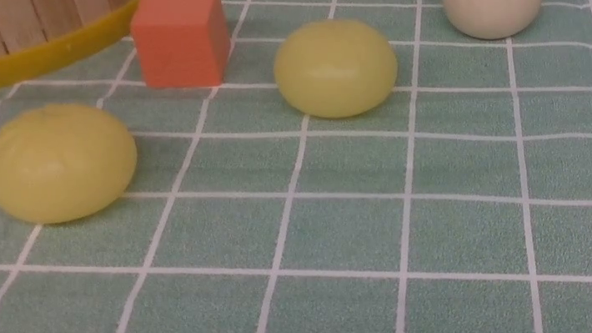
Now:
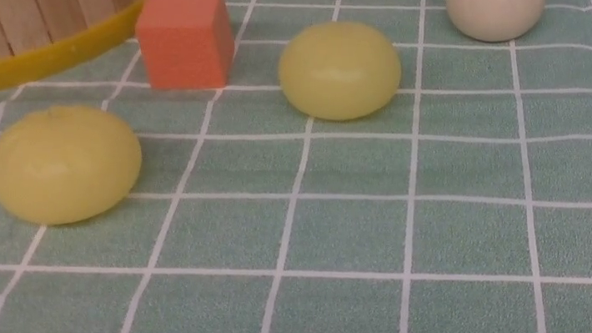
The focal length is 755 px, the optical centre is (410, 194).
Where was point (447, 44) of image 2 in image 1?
[443, 42]
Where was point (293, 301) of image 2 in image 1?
[289, 301]
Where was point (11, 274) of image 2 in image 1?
[6, 273]
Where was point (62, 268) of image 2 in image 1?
[58, 267]
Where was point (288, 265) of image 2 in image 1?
[283, 264]
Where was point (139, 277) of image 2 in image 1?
[135, 276]
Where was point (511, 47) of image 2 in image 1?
[508, 44]
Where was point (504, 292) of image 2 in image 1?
[501, 291]
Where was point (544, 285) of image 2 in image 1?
[541, 284]
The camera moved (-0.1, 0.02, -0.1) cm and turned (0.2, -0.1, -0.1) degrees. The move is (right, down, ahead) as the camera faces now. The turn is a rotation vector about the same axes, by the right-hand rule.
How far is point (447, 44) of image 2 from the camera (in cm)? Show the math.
Match in image 1: (443, 42)
Lens distortion: small
Corrected for the turn = (443, 42) rotated by (-0.2, 0.1, 0.1) degrees = (445, 45)
Disparity in x = 445 - 447 = -2 px, too small to triangulate
Depth by eye: about 39.3 cm
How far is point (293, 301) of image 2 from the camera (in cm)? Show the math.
Match in image 1: (289, 301)
Lens distortion: small
Corrected for the turn = (289, 301) rotated by (-0.2, 0.1, 0.1) degrees = (290, 303)
Disparity in x = 290 - 293 = -3 px, too small to triangulate
Depth by eye: about 27.4 cm
